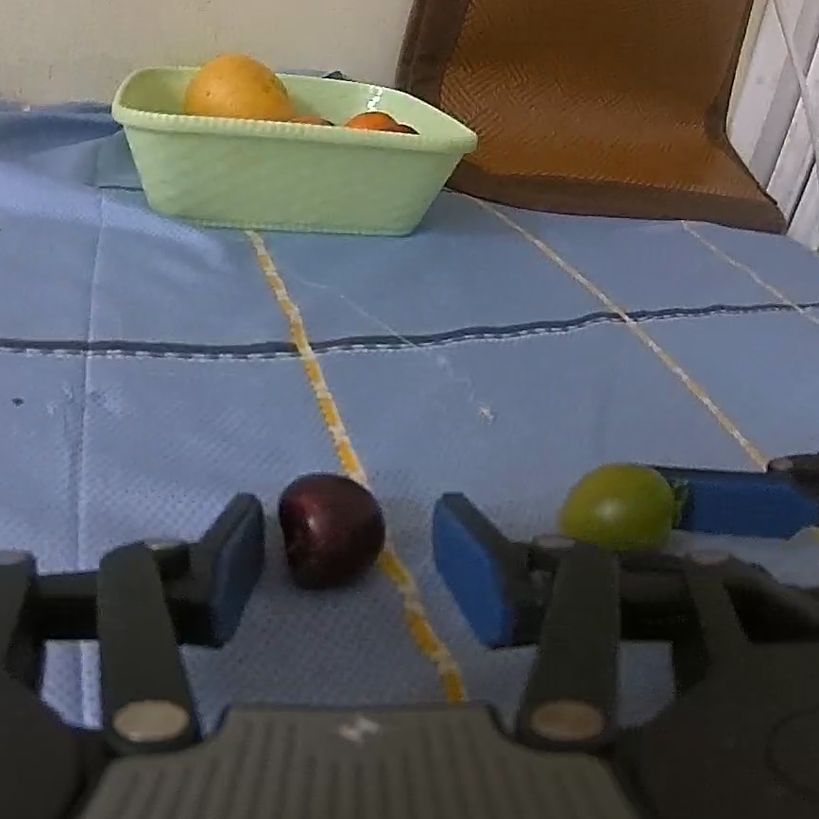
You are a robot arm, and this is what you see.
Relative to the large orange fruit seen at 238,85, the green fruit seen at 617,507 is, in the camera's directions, 0.135 meters right, 0.189 meters down and 0.203 meters back.
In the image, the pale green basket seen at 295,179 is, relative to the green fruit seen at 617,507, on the left.
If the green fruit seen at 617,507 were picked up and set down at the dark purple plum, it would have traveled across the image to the left.
